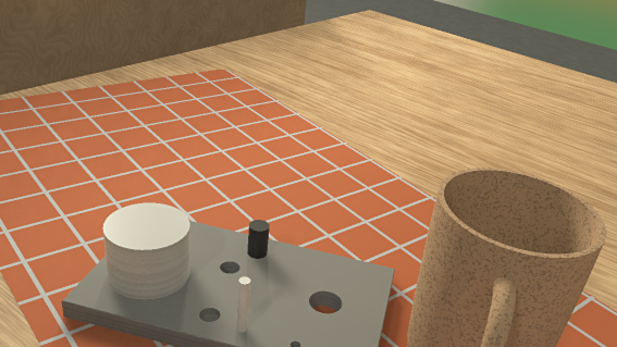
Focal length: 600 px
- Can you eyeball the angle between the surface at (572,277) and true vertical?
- 1 deg.
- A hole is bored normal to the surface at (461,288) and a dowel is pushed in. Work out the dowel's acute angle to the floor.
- 1 deg.
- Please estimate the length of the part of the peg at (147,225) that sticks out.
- 3.5 cm.
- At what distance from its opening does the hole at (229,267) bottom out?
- 0.8 cm.
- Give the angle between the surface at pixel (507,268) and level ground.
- 90 deg.
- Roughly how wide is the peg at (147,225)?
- 4.7 cm.
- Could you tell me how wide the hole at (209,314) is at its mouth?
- 1.2 cm.
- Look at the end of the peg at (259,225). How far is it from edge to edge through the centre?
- 1.3 cm.
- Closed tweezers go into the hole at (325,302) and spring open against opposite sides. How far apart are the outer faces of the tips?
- 2.0 cm.
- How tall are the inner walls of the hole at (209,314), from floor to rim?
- 0.4 cm.
